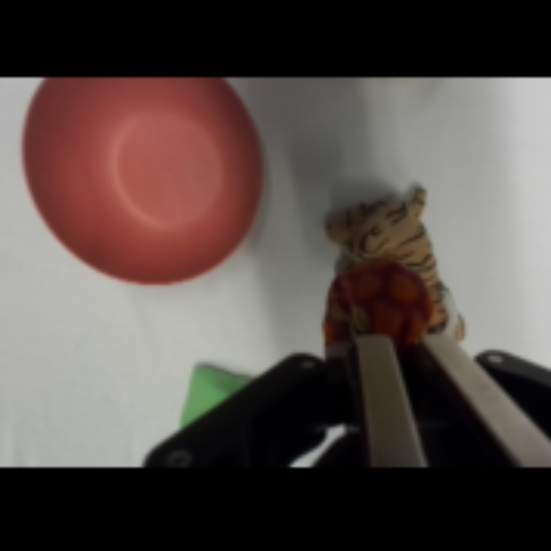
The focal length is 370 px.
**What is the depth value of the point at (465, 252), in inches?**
Roughly 13.1in.

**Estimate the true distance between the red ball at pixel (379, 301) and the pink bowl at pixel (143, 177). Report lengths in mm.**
Roughly 269mm.

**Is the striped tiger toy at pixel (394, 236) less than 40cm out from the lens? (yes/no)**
Yes.

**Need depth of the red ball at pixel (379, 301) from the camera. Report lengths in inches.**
Roughly 5.1in.

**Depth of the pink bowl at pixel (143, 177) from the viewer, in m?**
Roughly 0.333m.

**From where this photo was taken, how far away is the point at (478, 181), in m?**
Roughly 0.317m.

